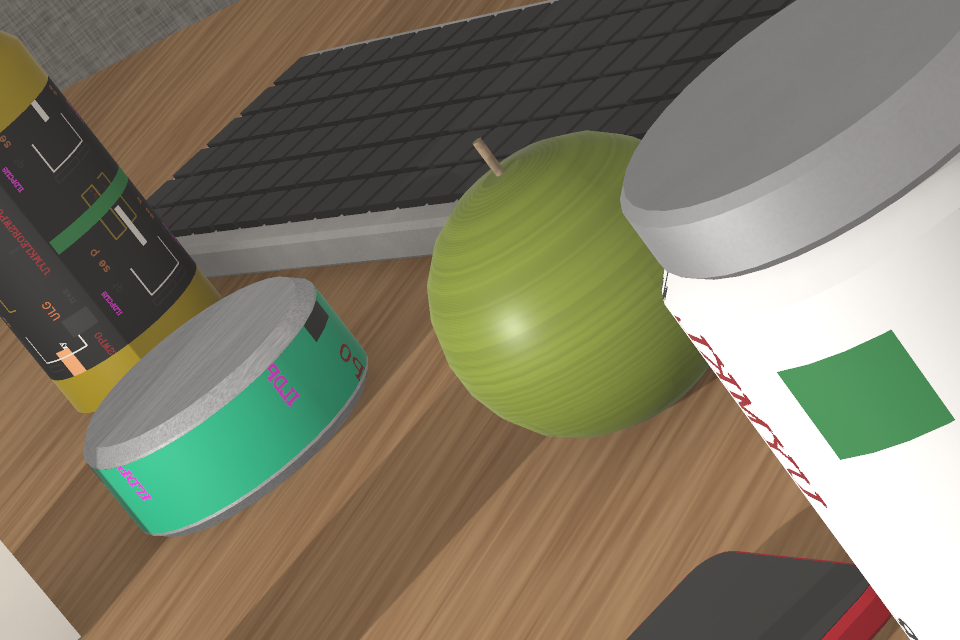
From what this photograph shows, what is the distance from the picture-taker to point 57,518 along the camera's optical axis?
105.6 centimetres

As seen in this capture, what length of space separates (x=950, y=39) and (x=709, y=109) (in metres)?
0.059

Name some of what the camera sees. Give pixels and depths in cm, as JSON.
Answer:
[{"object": "can", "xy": [226, 407], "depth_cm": 93.7}]

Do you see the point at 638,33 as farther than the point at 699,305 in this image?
Yes

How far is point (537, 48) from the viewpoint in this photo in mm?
1091

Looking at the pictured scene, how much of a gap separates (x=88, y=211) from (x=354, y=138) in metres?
0.099

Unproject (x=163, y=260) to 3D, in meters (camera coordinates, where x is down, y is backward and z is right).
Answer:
(-0.020, -1.120, -0.107)

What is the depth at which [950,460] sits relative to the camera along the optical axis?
0.545 meters

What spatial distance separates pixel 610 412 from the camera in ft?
2.610

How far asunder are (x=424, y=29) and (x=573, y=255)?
449mm

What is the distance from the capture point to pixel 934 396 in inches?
21.22

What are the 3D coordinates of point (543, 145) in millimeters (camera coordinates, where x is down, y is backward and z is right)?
(-43, -809, 16)

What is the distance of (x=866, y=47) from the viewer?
55.3cm

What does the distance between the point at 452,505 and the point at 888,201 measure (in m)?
0.339

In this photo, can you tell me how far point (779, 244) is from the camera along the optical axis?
535 mm

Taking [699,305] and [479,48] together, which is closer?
[699,305]

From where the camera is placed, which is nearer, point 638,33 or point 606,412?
point 606,412

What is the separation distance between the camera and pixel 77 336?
1.111 metres
